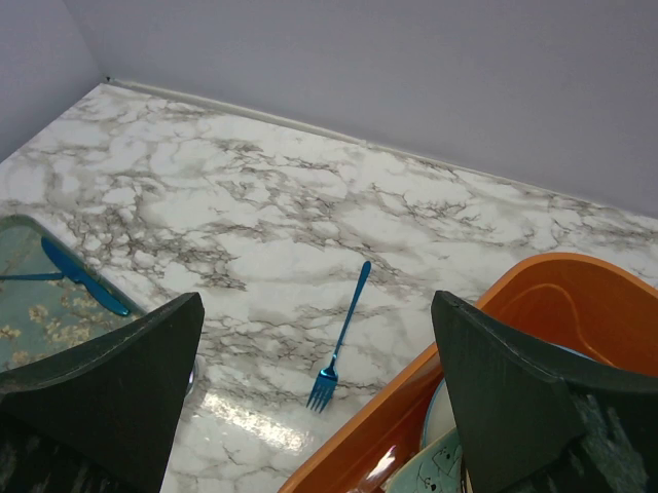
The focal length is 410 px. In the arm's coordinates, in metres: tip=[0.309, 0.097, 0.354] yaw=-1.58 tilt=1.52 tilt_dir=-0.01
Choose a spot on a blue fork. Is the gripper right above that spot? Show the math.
Blue fork: at (321, 395)
Spot straight below the gripper: (337, 464)
Gap right in the picture ≈ -0.017 m
Gap up in the picture ≈ 0.070 m
Picture right, in the arm's axes = (cos(yaw), sin(yaw)) = (cos(-1.58), sin(-1.58)) = (-0.009, -1.000)
Picture up, in the arm's axes = (-sin(yaw), cos(yaw)) = (1.000, -0.009)
Move = gap right × picture right + gap up × picture up = -0.017 × (-0.009, -1.000) + 0.070 × (1.000, -0.009) = (0.070, 0.016) m
New position = tip + move = (0.309, 0.097) + (0.070, 0.016) = (0.379, 0.113) m
Length of the move = √(0.070² + 0.016²) = 0.072 m
Lined up (within 0.02 m)? 0.072 ≥ 0.02, so no
